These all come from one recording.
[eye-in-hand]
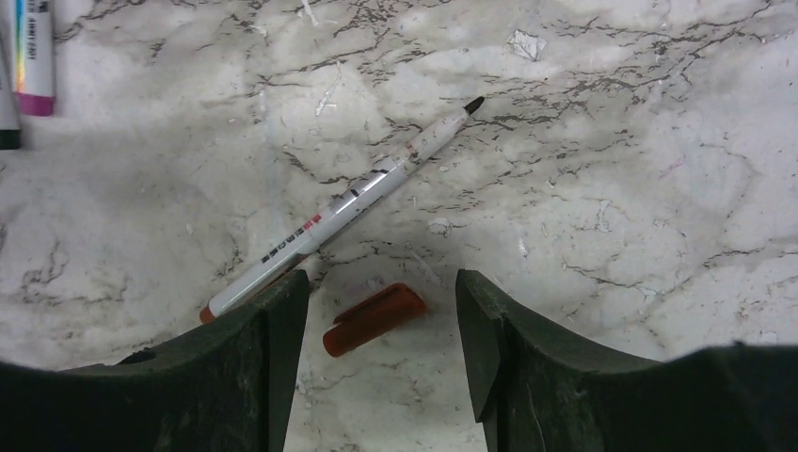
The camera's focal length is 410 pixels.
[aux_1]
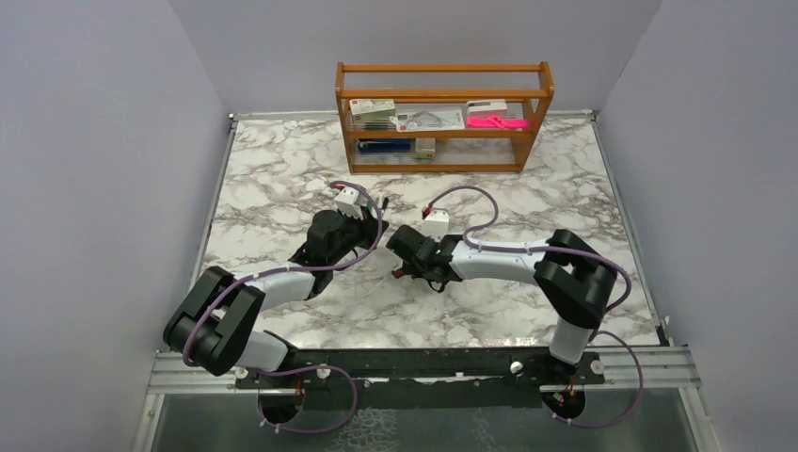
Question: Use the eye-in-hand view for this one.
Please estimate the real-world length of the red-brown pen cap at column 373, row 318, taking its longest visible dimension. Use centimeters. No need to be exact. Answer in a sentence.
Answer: It's about 4 cm long.

